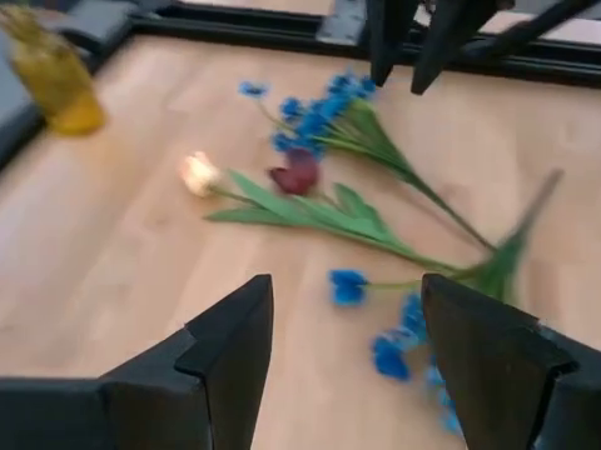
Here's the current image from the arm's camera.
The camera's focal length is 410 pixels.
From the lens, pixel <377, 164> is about 43.0 cm away.
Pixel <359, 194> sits 40.6 cm from the camera.
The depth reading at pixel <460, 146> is 44.3 cm.
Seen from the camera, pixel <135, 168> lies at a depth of 44.0 cm.
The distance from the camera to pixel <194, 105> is 50.2 cm.
